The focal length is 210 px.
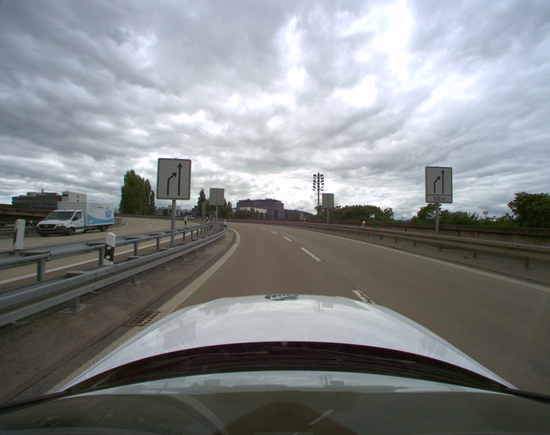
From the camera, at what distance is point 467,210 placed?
4109cm

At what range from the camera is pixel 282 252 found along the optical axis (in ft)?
29.5

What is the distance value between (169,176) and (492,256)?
11.7 meters

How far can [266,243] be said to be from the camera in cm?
1225

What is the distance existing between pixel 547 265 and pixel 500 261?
879 mm

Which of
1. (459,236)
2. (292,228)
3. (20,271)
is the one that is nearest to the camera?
(20,271)

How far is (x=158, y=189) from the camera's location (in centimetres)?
805

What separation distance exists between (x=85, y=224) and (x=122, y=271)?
2116 centimetres

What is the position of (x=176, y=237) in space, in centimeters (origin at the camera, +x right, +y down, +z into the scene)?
(-655, 136, 1315)

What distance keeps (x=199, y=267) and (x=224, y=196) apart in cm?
1298

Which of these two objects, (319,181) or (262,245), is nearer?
(262,245)

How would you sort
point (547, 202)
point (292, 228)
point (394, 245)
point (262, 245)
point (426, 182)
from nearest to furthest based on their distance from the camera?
point (426, 182) → point (394, 245) → point (262, 245) → point (292, 228) → point (547, 202)

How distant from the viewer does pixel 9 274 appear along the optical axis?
487 centimetres

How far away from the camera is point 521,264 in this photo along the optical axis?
18.0ft

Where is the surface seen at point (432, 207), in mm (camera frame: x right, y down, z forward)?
(34265, -1839, 45921)

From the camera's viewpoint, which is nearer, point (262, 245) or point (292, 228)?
point (262, 245)

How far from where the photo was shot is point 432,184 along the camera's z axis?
29.7 feet

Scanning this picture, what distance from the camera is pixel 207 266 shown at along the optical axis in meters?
6.67

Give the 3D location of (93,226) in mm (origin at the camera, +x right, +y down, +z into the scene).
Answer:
(-17702, 984, 19594)

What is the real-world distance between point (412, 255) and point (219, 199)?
1531cm

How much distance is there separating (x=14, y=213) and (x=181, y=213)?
38185 millimetres

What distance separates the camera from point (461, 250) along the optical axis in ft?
26.1
